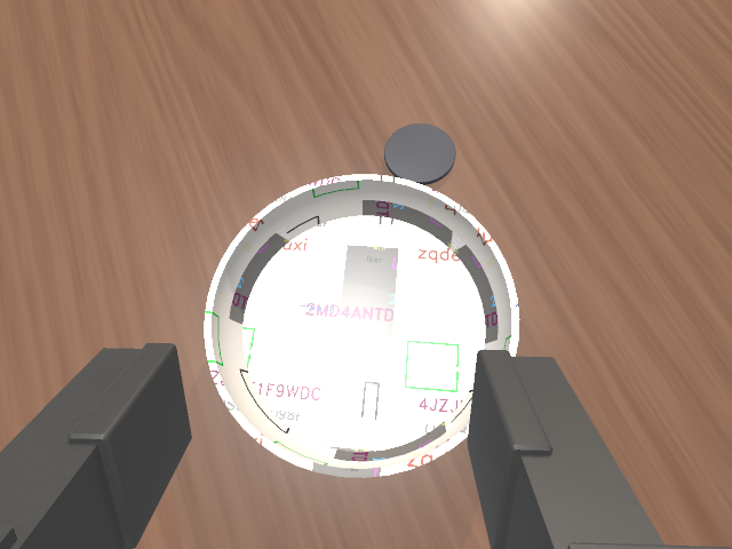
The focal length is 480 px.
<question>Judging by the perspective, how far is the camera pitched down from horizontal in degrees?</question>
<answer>68</answer>
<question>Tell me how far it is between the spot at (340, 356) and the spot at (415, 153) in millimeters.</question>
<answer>77</answer>
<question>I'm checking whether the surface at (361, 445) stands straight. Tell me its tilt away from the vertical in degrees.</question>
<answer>88</answer>
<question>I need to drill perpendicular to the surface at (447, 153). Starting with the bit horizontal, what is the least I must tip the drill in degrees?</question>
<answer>90</answer>
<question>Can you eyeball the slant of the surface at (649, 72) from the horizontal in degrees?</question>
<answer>0</answer>
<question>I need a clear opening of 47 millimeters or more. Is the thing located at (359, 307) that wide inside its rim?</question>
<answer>Yep.</answer>
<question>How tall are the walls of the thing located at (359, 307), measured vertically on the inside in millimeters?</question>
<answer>15</answer>
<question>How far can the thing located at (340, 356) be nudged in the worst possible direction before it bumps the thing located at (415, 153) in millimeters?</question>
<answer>14</answer>
